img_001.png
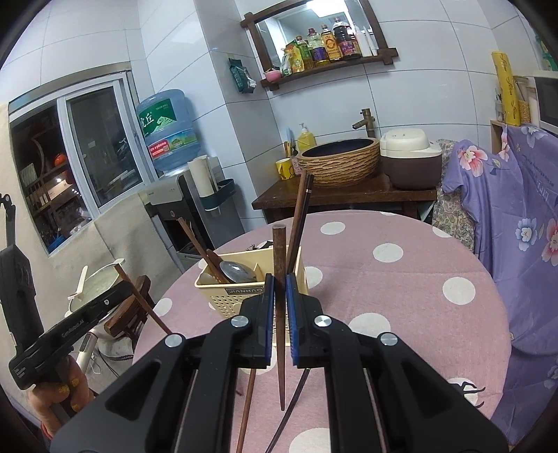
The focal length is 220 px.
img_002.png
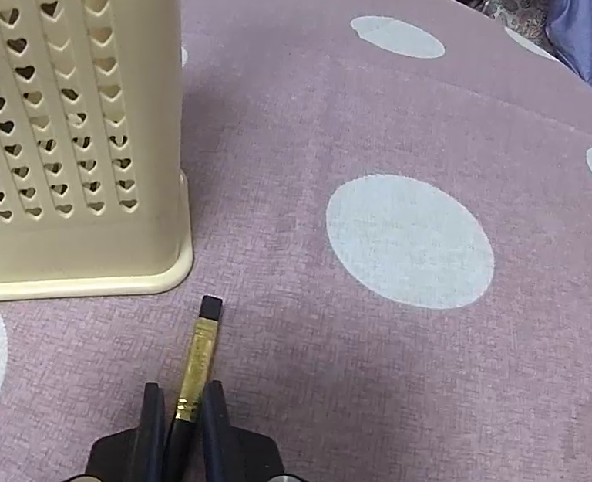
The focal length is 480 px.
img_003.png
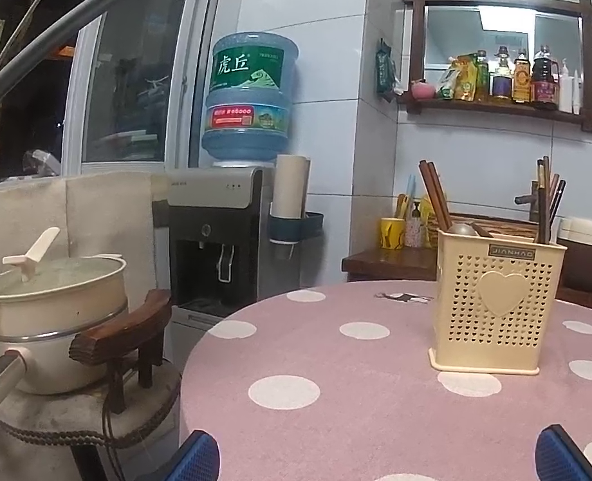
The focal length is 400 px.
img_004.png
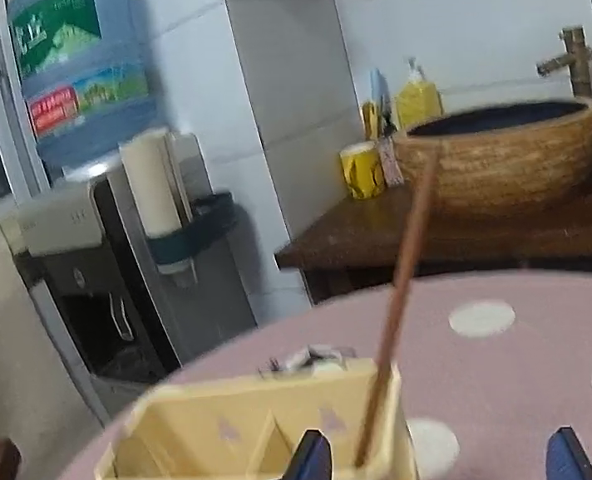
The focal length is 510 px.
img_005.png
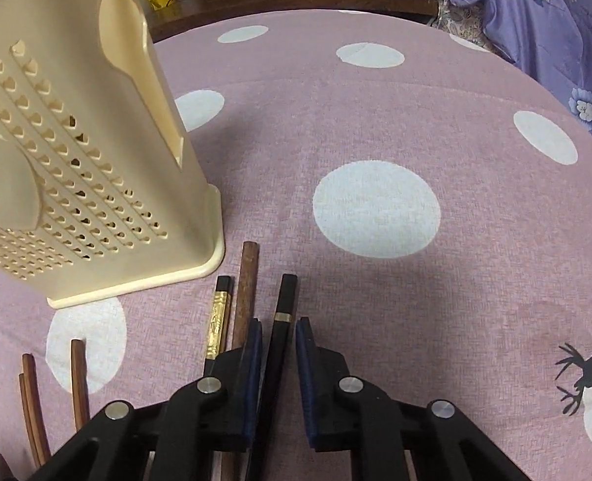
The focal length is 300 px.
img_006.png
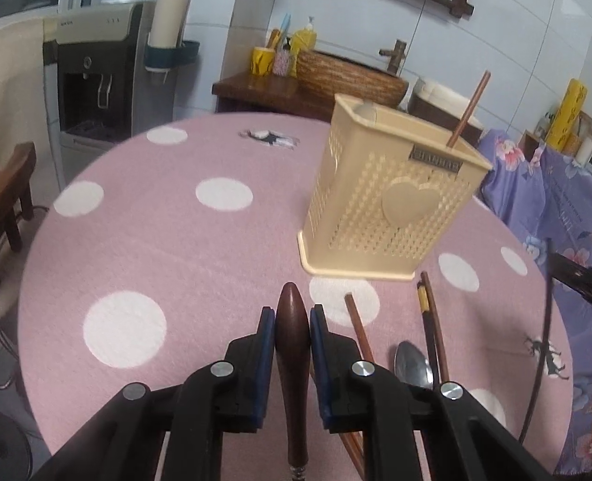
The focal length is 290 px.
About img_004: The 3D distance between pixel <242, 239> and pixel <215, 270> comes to 8.4cm.
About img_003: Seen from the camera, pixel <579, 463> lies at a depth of 6.4cm.
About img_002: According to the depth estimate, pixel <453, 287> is 16.9cm from the camera.
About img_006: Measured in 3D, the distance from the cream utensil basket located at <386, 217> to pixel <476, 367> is 18.4cm.
